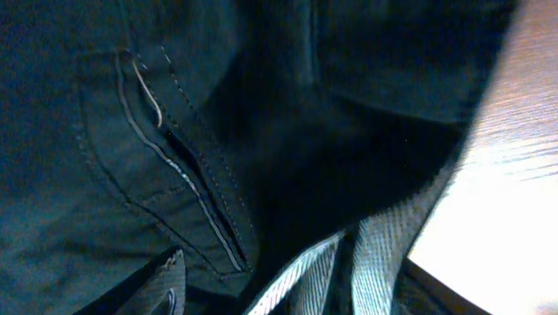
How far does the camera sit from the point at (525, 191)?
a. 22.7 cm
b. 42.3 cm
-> a
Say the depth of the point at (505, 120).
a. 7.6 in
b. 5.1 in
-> a
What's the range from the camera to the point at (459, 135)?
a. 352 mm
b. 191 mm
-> b
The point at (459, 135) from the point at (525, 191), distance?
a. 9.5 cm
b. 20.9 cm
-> a
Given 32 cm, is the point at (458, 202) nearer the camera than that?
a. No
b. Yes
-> b
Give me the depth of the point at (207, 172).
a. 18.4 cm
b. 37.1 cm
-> a
